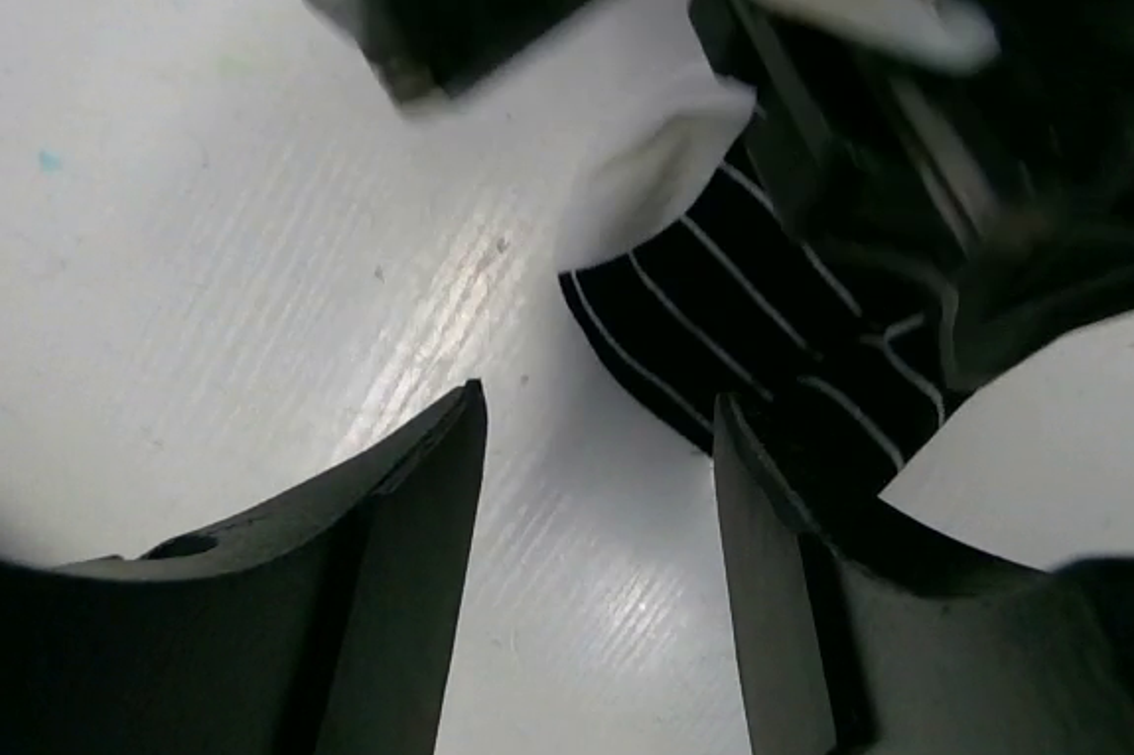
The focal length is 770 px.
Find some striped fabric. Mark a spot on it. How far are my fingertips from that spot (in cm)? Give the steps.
Where the fingertips would meet: at (597, 406), depth ≈ 14.9 cm
Striped fabric: at (716, 308), depth ≈ 20.4 cm
Ahead = object depth − fingertip depth = 20.4 − 14.9 = 5.5 cm
Right of the fingertips ≈ 2.9 cm
Down from the fingertips ≈ -1.9 cm
Total distance = √(ahead² + right² + down²) = √(5.5² + 2.9² + (-1.9)²) = 6.5 cm
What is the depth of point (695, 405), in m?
0.209
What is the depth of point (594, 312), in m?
0.207
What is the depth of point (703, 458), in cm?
21.4
